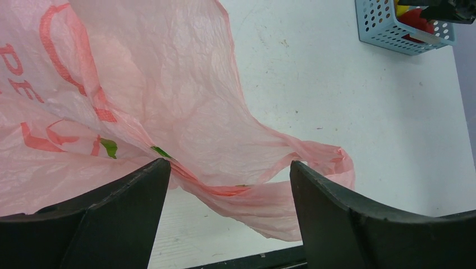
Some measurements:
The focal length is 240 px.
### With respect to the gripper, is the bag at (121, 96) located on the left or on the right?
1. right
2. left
2.

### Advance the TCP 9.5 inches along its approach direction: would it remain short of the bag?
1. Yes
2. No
2.

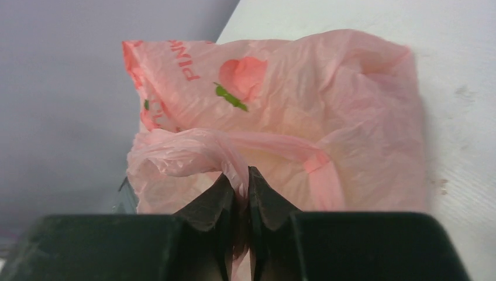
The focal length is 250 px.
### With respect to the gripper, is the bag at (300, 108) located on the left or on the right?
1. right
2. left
1.

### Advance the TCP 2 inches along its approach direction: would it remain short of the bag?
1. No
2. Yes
2.

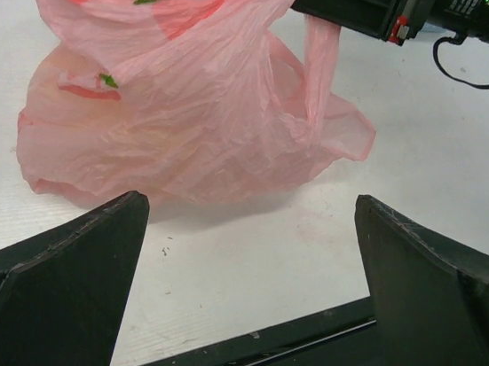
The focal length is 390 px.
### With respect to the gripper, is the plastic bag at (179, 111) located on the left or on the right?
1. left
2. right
1.

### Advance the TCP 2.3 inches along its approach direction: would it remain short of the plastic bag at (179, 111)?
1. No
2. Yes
2.

